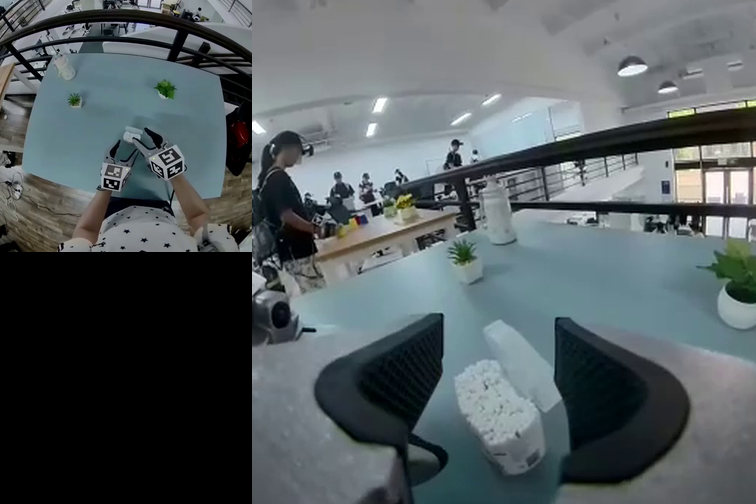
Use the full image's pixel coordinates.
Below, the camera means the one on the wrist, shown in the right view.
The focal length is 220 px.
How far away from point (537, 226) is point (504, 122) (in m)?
5.321

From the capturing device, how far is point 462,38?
7.703ft

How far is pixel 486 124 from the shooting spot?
514.3cm

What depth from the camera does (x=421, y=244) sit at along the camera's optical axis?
2.562 m

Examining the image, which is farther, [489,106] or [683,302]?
[489,106]

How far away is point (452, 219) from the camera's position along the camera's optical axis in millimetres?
1341

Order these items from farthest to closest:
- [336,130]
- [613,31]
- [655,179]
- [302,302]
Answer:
[655,179], [336,130], [613,31], [302,302]

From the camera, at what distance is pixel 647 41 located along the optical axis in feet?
9.437

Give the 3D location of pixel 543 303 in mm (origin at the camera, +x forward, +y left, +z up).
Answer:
(359, -63, -83)

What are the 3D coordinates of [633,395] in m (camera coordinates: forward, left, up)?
(0.055, -0.036, -0.042)

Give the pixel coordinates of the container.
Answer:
(499,413)

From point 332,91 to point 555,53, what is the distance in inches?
158.78

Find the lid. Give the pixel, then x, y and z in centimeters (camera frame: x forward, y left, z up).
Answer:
(521, 364), at (14.8, -1.2, -7.6)

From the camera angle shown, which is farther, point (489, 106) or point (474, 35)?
point (489, 106)

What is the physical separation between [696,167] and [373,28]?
7221 millimetres

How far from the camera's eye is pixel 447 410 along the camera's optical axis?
215 millimetres

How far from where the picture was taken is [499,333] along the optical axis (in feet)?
0.559

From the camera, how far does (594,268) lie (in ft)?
1.382

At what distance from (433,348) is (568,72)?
527.2 centimetres
